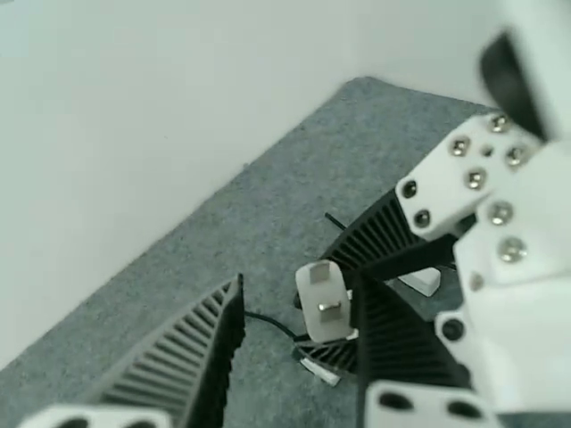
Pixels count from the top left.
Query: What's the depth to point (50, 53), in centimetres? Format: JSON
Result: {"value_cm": 39.7}
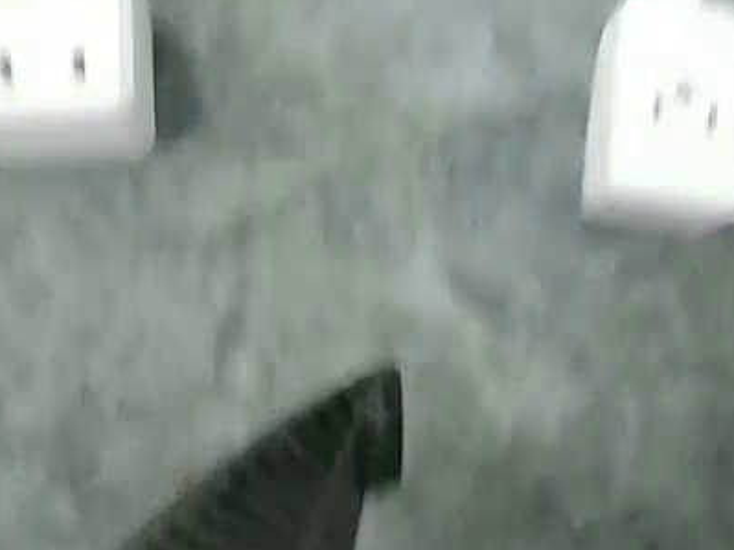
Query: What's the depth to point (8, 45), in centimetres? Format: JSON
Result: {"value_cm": 15.0}
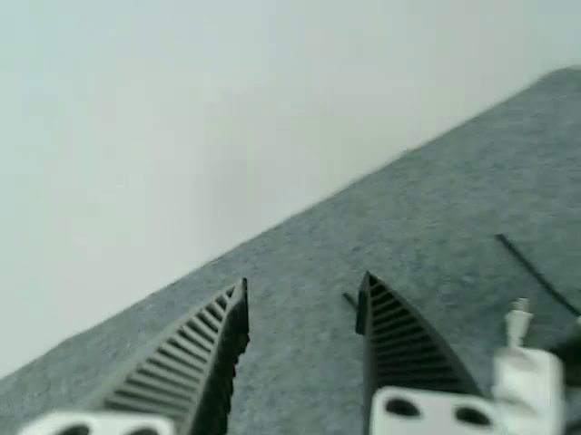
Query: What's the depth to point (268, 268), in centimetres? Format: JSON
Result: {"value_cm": 50.0}
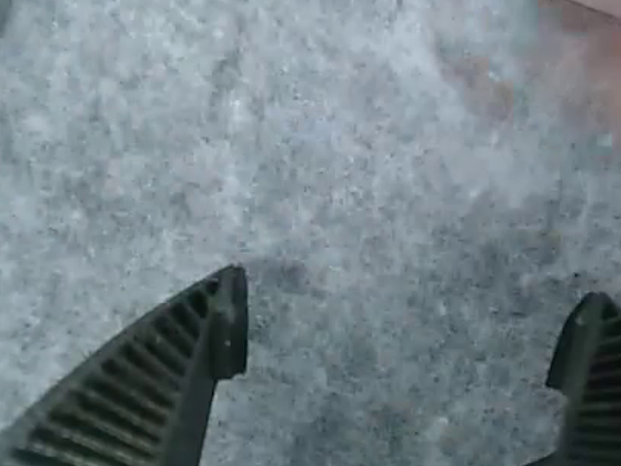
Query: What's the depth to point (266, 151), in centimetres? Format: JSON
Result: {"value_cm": 13.5}
